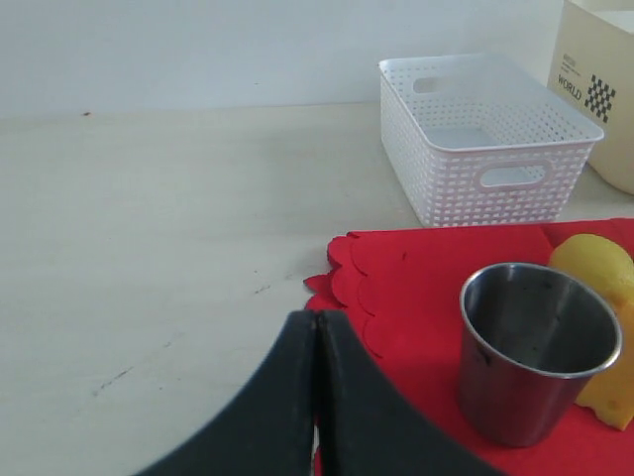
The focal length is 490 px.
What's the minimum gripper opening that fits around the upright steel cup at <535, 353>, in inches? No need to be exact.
About 4 inches, judging by the image.
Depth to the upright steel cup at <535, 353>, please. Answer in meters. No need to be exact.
The camera is 0.30 meters from the upright steel cup at <535, 353>.
